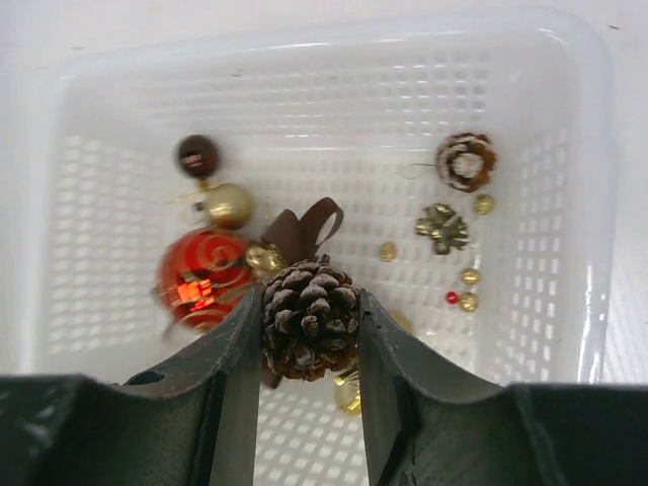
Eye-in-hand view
How much distance separates the camera from the pinecone at column 311, row 339? Reply in plain English.
Answer:
The distance between the lens and the pinecone at column 311, row 339 is 0.137 m.
closer one? the surface at column 131, row 77 / the tray at column 324, row 42
Reply in plain English.
Answer:
Comparing the surface at column 131, row 77 with the tray at column 324, row 42, the nearer to the camera is the tray at column 324, row 42.
In terms of depth, which comes first from the camera: the surface at column 547, row 279 or the surface at column 281, row 307? Reply in plain English.
Answer:
Weighing the surface at column 547, row 279 against the surface at column 281, row 307 for camera distance, the nearer is the surface at column 281, row 307.
Estimate depth: the surface at column 508, row 51. Reply in plain English.
Answer:
Measured from the camera, the surface at column 508, row 51 is 0.194 m away.
Depth check: is the surface at column 501, row 98 in front of the surface at column 289, row 146 from the camera's point of view? (yes/no)
Answer:
Yes
Tell me the distance from the camera to the surface at column 422, row 85. Reply in plain English.
Answer:
The surface at column 422, row 85 sits 0.229 m from the camera.
